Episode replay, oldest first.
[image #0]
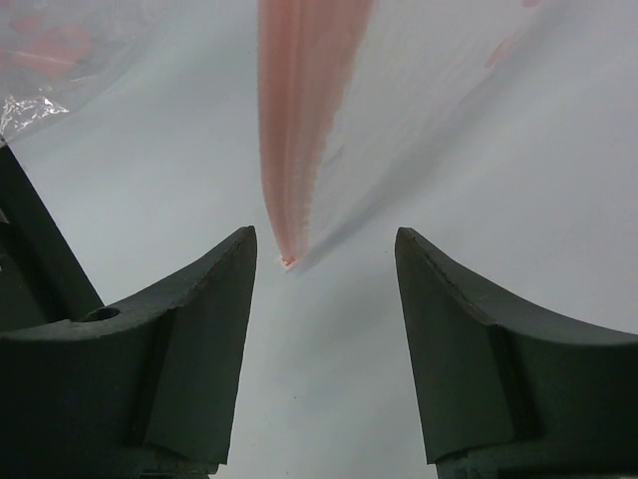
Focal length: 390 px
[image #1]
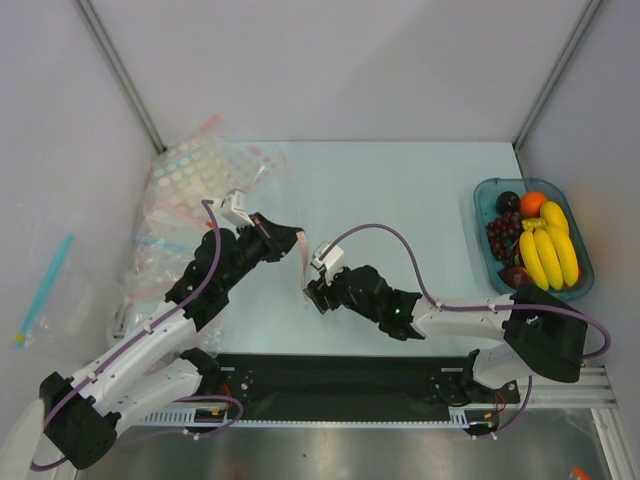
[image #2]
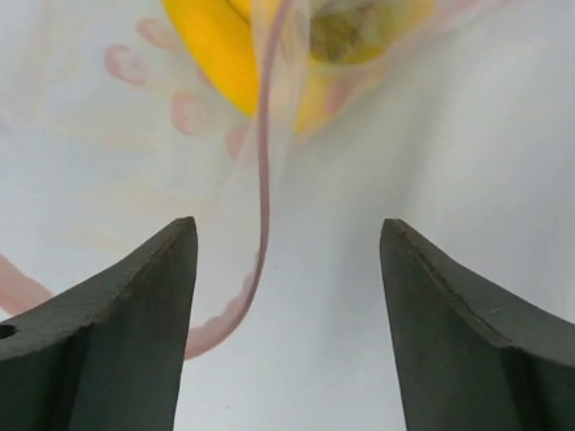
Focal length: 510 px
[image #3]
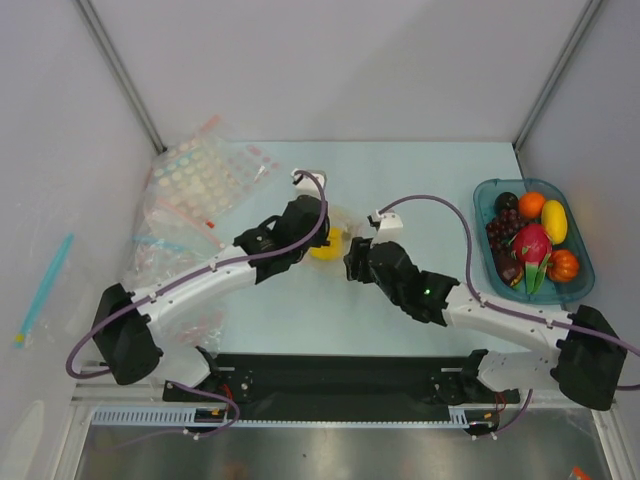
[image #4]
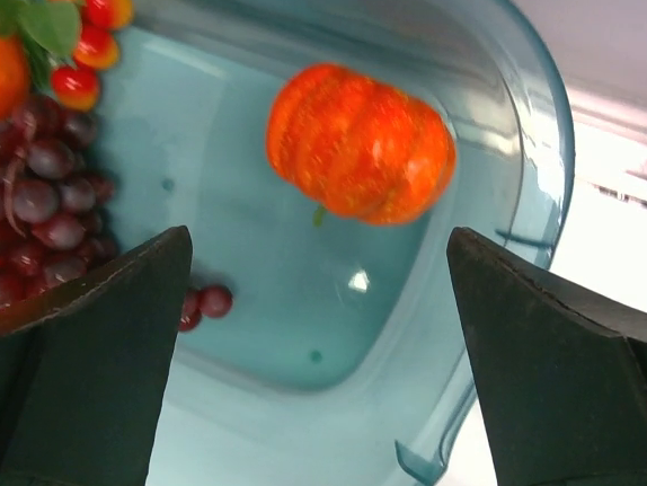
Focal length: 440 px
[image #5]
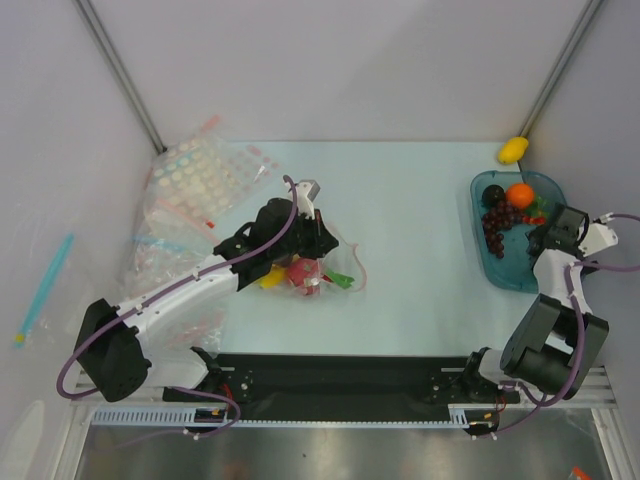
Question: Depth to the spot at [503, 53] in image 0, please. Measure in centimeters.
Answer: It's 32.1 cm away.

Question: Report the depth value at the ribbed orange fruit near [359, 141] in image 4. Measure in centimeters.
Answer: Roughly 16.6 cm from the viewpoint.

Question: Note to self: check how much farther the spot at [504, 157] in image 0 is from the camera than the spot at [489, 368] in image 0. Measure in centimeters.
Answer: Looks like 22.5 cm.

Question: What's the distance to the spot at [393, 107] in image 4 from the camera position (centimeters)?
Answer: It's about 16.7 cm away.

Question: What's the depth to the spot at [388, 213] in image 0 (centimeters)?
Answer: The camera is 28.0 cm from the spot at [388, 213] in image 0.

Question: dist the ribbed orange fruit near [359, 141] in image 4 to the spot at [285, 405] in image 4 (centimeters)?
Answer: Straight line: 16.6 cm.

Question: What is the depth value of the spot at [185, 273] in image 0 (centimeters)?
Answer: It's 10.5 cm away.

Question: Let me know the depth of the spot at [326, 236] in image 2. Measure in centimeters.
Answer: I'd say 30.9 cm.

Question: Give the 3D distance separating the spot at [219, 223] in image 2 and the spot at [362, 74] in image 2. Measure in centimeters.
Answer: 12.1 cm or so.

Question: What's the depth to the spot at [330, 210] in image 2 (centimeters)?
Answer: Looks like 31.1 cm.

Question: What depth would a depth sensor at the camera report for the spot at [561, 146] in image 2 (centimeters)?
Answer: 28.9 cm or so.

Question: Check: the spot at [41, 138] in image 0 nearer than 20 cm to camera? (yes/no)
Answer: No.

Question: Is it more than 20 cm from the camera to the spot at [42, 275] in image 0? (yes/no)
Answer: Yes.

